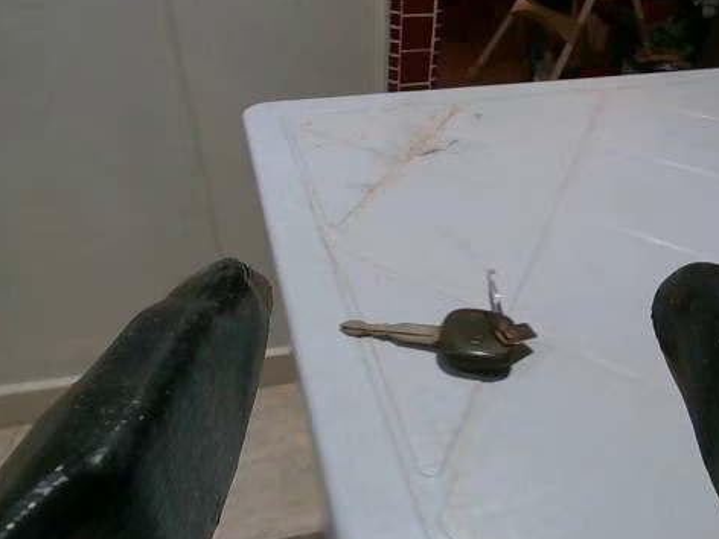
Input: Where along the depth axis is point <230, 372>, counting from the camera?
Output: 86 mm.
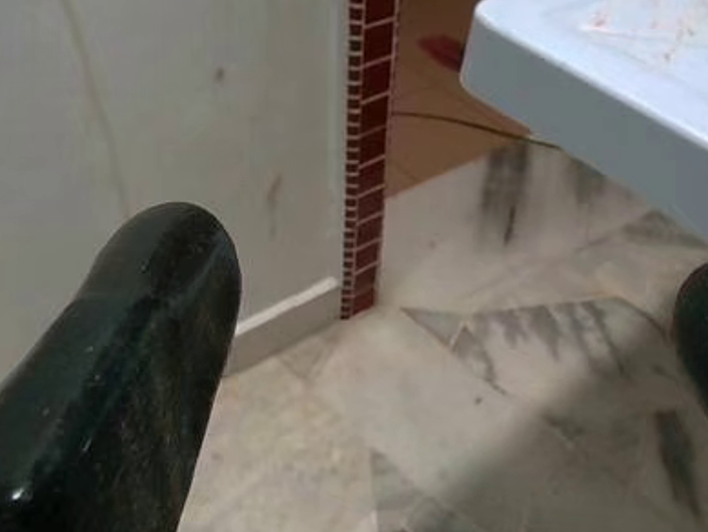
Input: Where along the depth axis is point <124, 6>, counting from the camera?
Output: 687 mm.
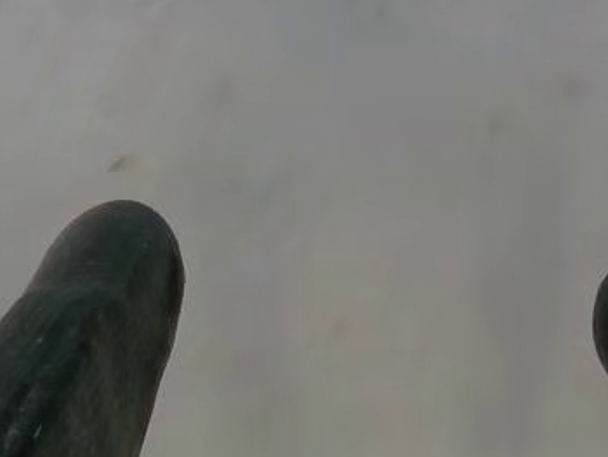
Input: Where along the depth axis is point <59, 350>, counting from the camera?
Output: 68 mm.
